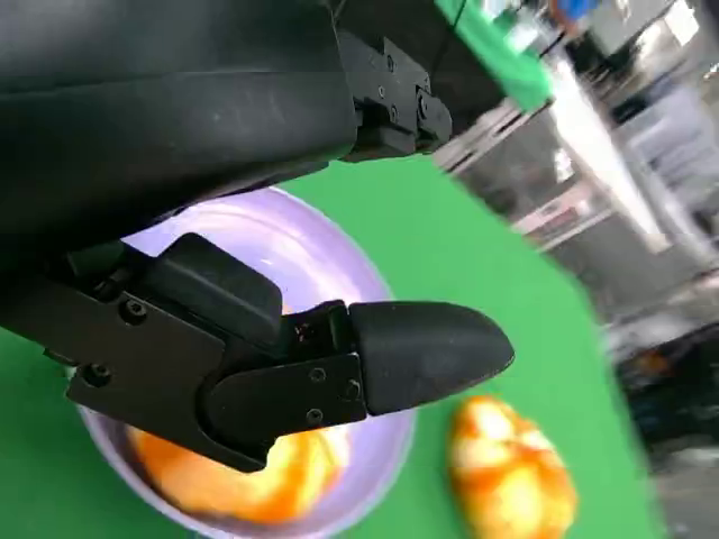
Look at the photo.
| closer one (pixel (588, 265), the plate at (338, 253)) | plate at (338, 253) |
| depth at pixel (124, 520) (mm) | 166 |
| distance camera to pixel (621, 248) (mm) | 3016 |
| pixel (408, 255) observed depth (mm) | 395 |
